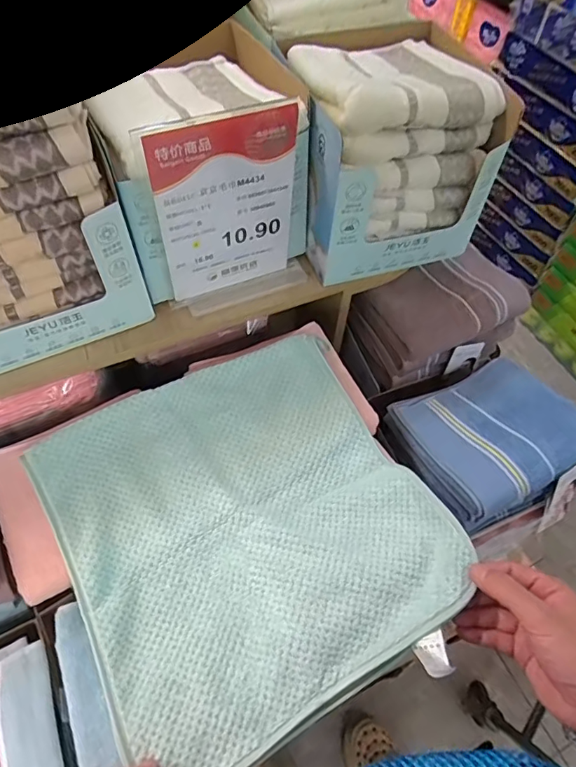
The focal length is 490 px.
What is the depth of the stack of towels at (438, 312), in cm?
67.6
